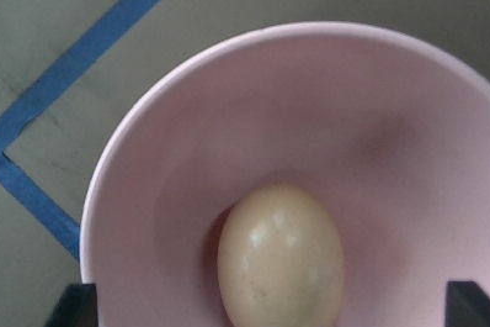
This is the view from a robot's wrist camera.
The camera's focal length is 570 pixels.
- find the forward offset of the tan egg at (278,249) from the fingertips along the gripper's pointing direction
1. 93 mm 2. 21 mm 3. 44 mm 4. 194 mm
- 2
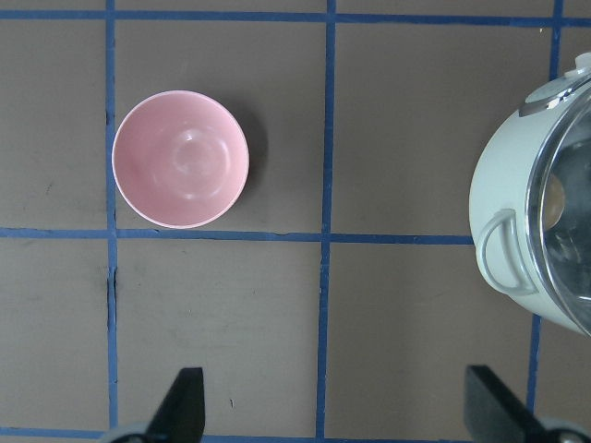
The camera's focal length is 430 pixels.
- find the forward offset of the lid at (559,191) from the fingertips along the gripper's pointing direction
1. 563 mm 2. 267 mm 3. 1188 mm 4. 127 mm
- 2
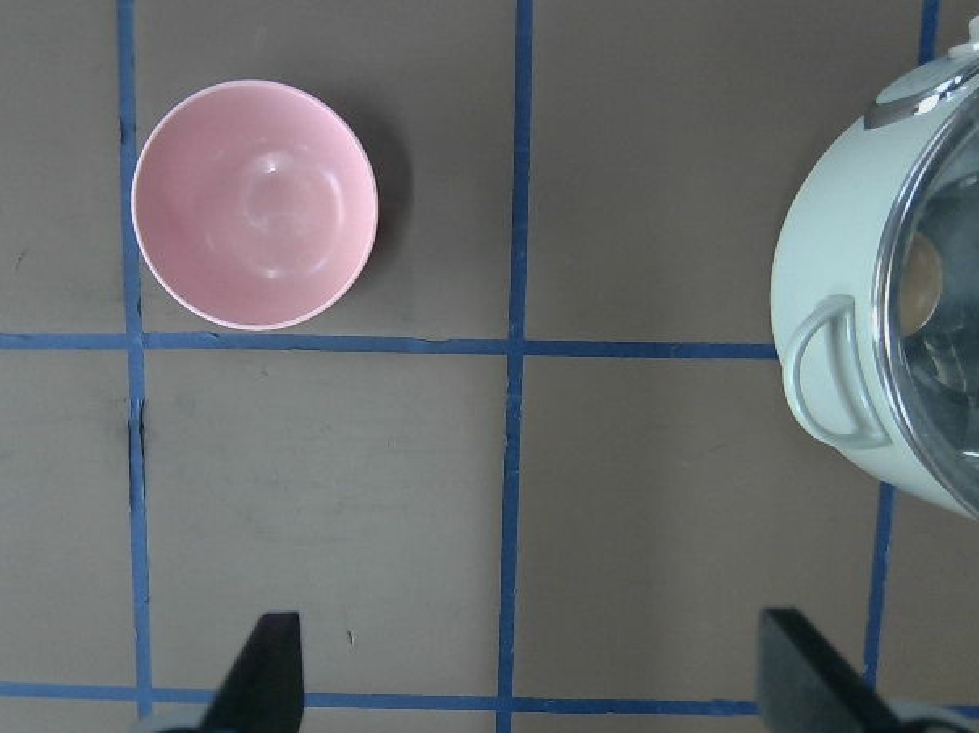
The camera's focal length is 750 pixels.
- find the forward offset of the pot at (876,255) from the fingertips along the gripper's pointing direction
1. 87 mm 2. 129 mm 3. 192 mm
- 3
